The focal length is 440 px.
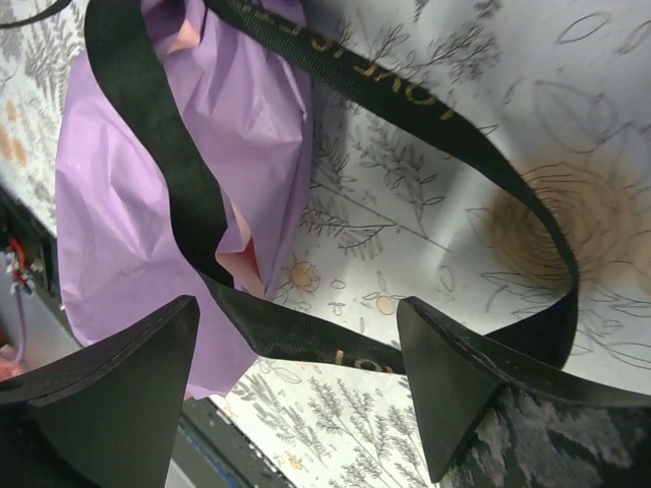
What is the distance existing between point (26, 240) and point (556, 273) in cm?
49.7

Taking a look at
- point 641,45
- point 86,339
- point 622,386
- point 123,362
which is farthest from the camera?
point 86,339

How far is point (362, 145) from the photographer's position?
17.9cm

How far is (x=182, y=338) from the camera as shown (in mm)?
129

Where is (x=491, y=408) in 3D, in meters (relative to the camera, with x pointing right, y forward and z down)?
(0.030, 0.080, 0.030)

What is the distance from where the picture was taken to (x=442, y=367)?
0.348 ft

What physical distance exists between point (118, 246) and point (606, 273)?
203 millimetres

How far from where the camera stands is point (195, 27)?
15.3 centimetres

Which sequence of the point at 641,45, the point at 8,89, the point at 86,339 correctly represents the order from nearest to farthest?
the point at 641,45 → the point at 86,339 → the point at 8,89

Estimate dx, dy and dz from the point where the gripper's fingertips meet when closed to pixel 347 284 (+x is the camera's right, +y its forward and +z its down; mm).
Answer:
(19, 58, -1)

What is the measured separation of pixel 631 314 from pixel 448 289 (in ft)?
0.192

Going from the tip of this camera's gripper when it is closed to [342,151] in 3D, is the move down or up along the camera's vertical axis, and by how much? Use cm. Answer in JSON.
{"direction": "up", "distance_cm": 5.9}

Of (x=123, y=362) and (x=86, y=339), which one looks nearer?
(x=123, y=362)

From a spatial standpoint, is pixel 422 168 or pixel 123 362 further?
pixel 422 168

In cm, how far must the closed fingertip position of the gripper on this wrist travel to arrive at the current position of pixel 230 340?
4.6

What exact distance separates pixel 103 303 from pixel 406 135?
160 mm

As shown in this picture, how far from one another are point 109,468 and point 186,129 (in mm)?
114

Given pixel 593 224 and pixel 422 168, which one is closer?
pixel 593 224

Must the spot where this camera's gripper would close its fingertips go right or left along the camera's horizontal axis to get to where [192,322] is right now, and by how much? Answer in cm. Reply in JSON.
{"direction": "left", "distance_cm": 3.4}

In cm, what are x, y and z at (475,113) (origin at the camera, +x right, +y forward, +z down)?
(5.0, 14.9, -4.3)

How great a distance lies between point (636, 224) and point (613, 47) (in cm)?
5.0

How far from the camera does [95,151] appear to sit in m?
0.186

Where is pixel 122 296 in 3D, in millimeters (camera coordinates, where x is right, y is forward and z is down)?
(-98, 207, 25)

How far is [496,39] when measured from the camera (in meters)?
0.139

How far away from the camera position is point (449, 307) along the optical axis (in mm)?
178

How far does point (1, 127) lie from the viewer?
1.377 feet

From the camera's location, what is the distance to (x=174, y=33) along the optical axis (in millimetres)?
156
